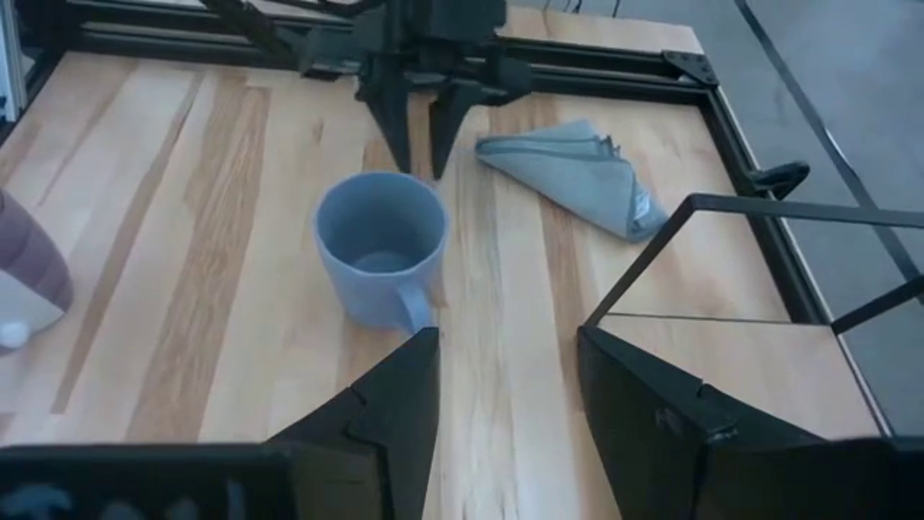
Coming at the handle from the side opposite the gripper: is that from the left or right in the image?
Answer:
left
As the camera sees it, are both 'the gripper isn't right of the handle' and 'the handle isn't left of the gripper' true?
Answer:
no
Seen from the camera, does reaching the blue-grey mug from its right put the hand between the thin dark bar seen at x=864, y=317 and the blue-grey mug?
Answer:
yes
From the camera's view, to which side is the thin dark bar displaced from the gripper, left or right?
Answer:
right
